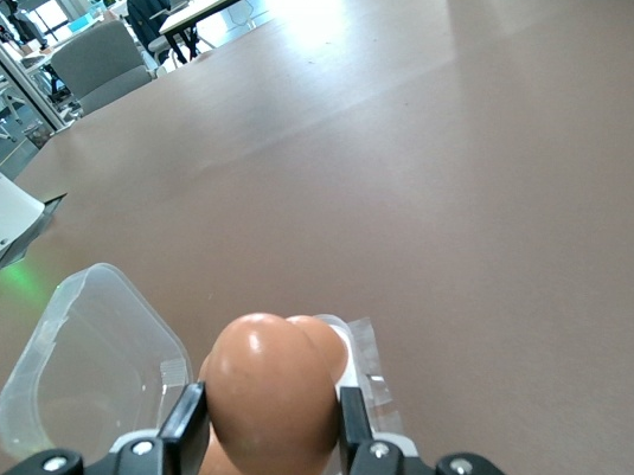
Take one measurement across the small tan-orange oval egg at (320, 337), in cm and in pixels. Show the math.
True size ≈ 3.7 cm
Edges: (304, 315), (344, 370)
Apparent size = √((344 - 304)² + (370 - 315)²) = 68 px
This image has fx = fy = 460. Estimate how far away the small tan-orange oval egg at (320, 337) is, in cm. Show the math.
Distance = focal length × true size / apparent size = 460 × 3.7 / 68 = 25.0 cm
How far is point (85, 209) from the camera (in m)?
0.708
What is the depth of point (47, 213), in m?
0.768
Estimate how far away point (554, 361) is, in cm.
23.1
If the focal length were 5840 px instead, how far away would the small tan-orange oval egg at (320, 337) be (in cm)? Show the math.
Distance = focal length × true size / apparent size = 5840 × 3.7 / 68 = 317.8 cm
